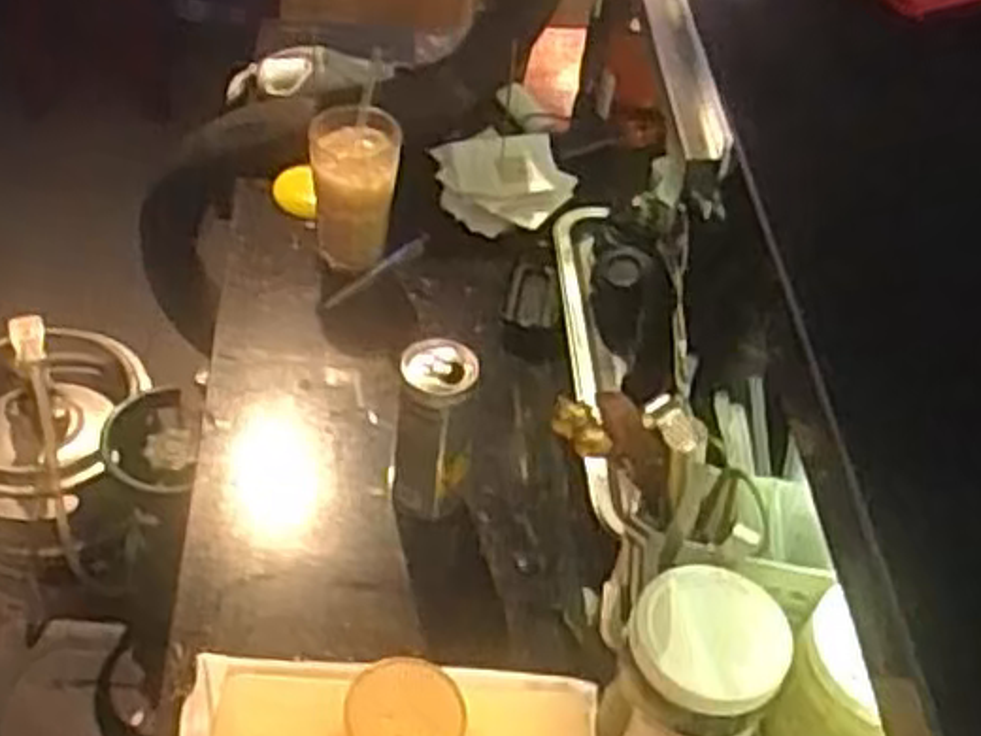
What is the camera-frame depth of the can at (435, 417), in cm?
87.4
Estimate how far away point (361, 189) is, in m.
1.05
